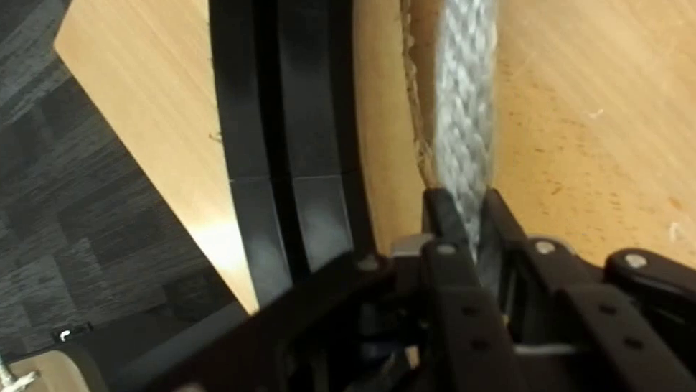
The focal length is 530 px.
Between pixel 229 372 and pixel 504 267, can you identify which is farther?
pixel 504 267

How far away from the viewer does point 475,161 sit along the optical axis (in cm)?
15.2

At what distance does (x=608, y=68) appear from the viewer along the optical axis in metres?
0.23

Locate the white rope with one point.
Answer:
(467, 85)

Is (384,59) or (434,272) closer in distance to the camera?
(434,272)

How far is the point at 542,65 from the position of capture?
0.24 meters

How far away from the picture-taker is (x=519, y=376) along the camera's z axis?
0.07 meters

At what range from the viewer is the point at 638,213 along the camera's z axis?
234 millimetres

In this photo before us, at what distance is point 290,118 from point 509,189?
0.12 meters

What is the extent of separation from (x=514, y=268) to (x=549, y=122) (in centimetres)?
14.3

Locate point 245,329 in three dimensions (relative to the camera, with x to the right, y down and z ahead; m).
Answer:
(-0.019, 0.024, 0.097)

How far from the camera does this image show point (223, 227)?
0.37 m

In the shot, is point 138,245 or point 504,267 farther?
point 138,245

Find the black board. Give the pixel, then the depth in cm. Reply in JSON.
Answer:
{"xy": [310, 92], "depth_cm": 22.3}

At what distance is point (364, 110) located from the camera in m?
0.23

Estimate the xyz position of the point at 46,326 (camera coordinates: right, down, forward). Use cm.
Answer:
(-131.1, 57.0, 236.0)

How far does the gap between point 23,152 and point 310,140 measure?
7.586 feet

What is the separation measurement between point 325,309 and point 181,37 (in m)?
0.30

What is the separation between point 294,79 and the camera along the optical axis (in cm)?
22.4
